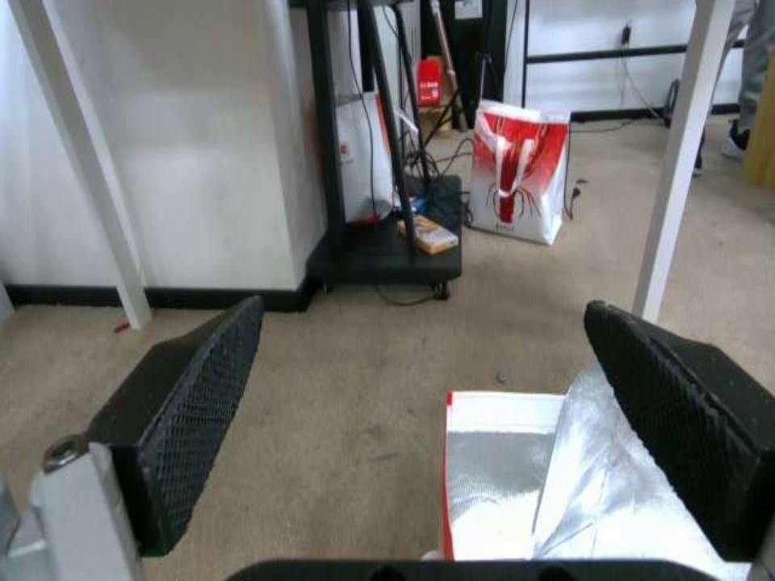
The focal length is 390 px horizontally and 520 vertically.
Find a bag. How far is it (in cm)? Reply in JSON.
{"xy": [521, 144], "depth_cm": 116.6}
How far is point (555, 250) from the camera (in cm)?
120.6
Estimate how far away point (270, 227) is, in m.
0.956
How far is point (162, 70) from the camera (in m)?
0.856
